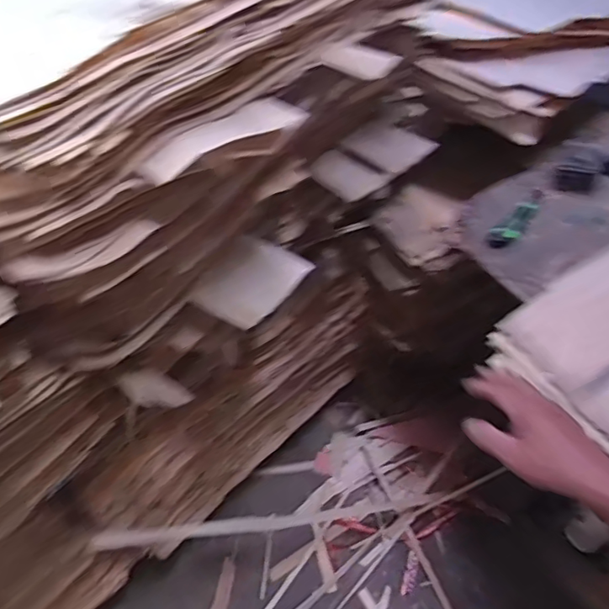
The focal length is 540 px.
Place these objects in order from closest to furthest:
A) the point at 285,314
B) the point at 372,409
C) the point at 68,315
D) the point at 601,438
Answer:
1. the point at 68,315
2. the point at 601,438
3. the point at 285,314
4. the point at 372,409

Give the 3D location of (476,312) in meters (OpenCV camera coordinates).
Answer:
(0.338, 0.016, 1.066)

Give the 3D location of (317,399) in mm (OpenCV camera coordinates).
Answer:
(39, 280, 1605)

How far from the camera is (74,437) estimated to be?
2.636 ft

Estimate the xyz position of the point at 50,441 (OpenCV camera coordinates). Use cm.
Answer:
(-35.7, 19.2, 76.2)

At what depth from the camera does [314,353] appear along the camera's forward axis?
134.0 centimetres

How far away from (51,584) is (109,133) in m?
0.960

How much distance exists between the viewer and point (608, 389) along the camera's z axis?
2.481 ft

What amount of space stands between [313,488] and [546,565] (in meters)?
0.615

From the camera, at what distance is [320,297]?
123.1cm

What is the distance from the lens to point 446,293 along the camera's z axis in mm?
1132

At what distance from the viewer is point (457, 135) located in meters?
1.302

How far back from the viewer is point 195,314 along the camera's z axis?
0.857m

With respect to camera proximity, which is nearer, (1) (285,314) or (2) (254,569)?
(1) (285,314)

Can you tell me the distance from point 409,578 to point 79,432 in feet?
3.154

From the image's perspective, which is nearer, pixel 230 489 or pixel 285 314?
pixel 285 314

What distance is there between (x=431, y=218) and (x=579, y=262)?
0.463m

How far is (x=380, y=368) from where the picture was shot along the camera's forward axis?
5.414 ft

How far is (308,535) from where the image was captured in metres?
1.448

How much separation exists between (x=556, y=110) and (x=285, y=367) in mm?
797

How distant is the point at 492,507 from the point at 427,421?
10.94 inches

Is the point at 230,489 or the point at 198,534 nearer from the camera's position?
the point at 198,534

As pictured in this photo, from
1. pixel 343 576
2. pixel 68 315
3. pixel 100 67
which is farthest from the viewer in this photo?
pixel 343 576
